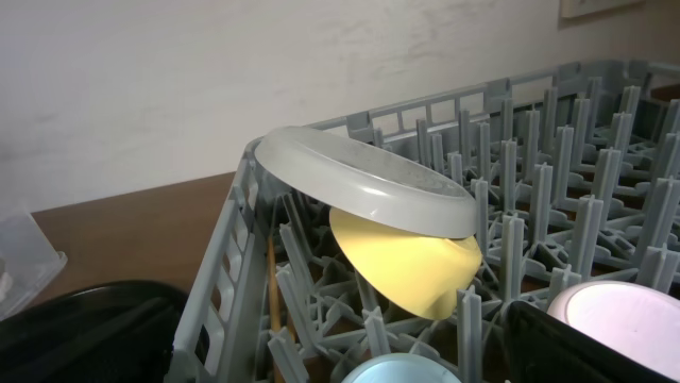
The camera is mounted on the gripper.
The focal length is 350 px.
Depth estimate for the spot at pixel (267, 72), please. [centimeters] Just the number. 56.5
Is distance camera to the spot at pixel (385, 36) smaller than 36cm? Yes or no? No.
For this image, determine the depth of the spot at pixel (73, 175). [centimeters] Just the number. 66.0
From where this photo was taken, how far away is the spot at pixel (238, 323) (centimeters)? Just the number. 25.8
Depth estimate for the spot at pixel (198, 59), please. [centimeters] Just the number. 55.4
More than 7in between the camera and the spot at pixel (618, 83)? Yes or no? Yes.
